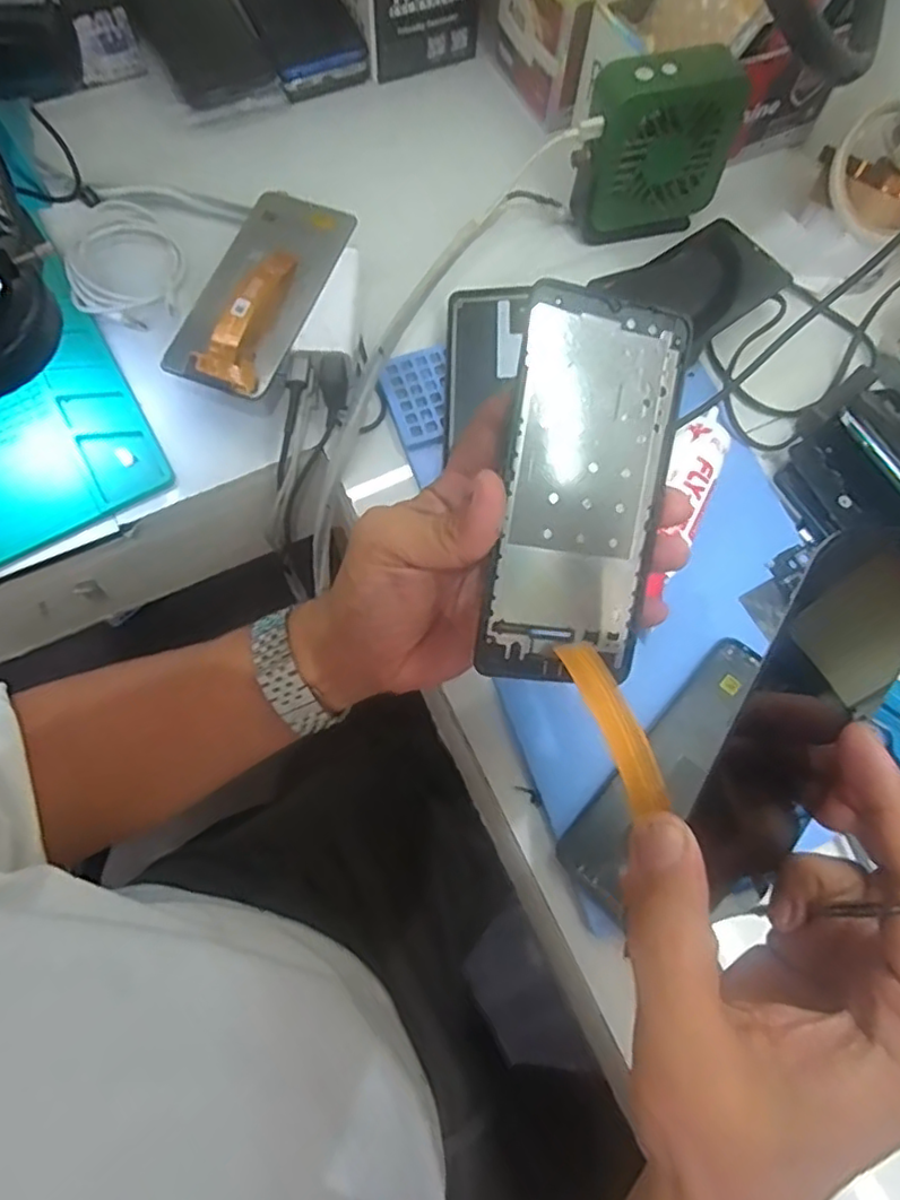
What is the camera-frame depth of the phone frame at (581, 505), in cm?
29.0
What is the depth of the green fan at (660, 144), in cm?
48.1
